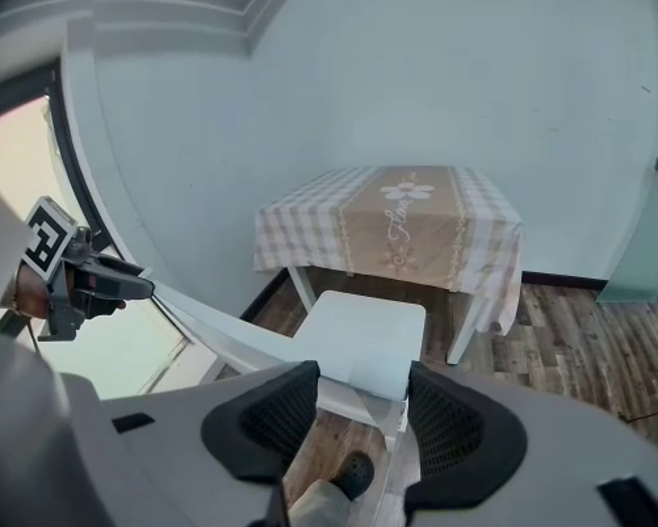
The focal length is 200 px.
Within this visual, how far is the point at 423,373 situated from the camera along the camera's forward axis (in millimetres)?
84

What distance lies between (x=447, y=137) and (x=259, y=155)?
1090 mm

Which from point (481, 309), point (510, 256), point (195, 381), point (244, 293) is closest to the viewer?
point (510, 256)

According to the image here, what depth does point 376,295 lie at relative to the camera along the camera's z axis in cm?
123.3

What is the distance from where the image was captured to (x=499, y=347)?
0.725m

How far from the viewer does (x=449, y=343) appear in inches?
33.54

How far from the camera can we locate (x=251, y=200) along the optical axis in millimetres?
1176

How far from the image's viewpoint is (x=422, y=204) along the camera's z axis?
1.525 ft

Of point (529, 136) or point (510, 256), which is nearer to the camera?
point (510, 256)

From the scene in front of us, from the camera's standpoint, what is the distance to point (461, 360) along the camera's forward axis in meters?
0.754

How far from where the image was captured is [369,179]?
74.8 centimetres

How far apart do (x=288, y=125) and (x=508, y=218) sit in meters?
1.253

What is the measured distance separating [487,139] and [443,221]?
742 mm

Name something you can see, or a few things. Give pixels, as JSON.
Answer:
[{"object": "seat", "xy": [364, 339]}]

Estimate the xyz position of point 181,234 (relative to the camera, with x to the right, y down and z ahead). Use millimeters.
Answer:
(-689, -132, 838)

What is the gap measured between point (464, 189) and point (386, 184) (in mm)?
264

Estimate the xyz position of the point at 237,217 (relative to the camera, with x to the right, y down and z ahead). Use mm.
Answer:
(-534, -262, 1107)

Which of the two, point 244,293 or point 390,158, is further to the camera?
point 244,293
